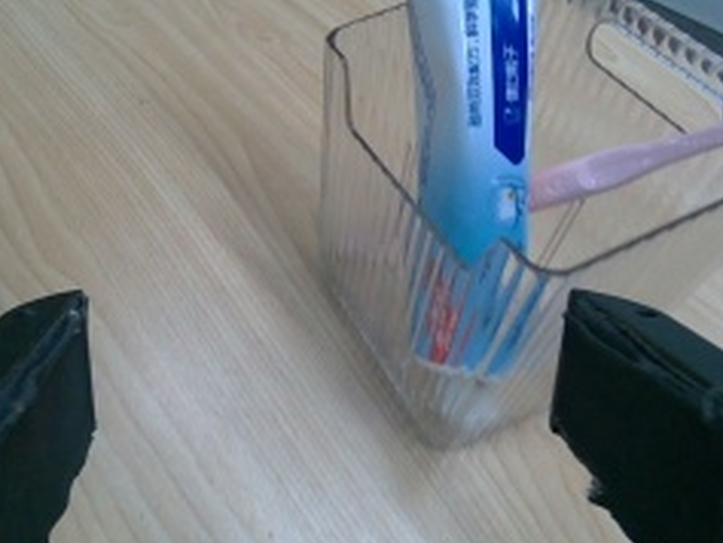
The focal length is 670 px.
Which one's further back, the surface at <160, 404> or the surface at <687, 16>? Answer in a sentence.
Of the surface at <160, 404> and the surface at <687, 16>, the more distant from the viewpoint is the surface at <687, 16>.

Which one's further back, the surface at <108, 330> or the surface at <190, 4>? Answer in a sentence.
Of the surface at <108, 330> and the surface at <190, 4>, the more distant from the viewpoint is the surface at <190, 4>.

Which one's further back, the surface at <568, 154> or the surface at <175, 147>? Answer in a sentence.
Of the surface at <568, 154> and the surface at <175, 147>, the more distant from the viewpoint is the surface at <175, 147>.

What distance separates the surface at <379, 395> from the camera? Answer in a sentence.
The z-distance from the camera to the surface at <379, 395> is 250mm.

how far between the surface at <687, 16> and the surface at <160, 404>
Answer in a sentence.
The direct distance between the surface at <687, 16> and the surface at <160, 404> works out to 1665mm.

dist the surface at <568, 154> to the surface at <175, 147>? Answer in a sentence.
Going straight from the surface at <568, 154> to the surface at <175, 147> covers 180mm.

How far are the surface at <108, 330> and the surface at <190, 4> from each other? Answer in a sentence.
The vector from the surface at <108, 330> to the surface at <190, 4> has a length of 248mm.

